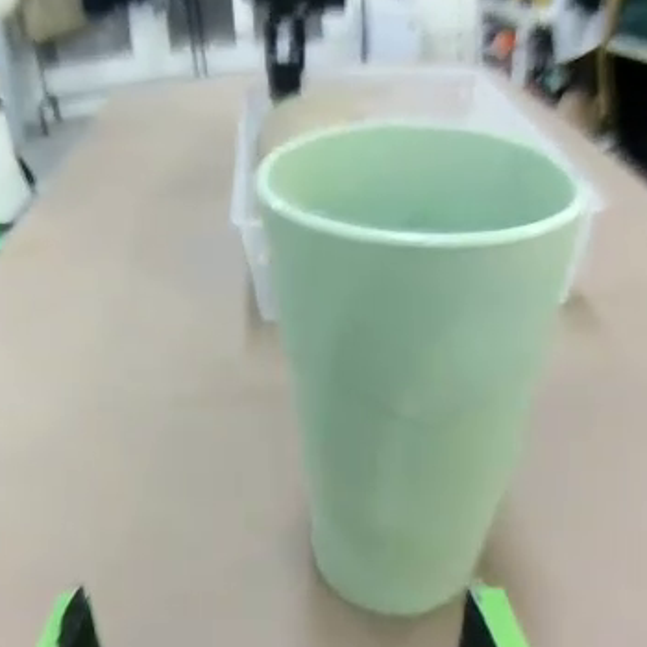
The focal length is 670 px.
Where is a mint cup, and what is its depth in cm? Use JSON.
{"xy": [422, 239], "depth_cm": 13.2}
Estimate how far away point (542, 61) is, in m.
2.444
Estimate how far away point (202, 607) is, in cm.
25.4
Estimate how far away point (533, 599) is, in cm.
24.4
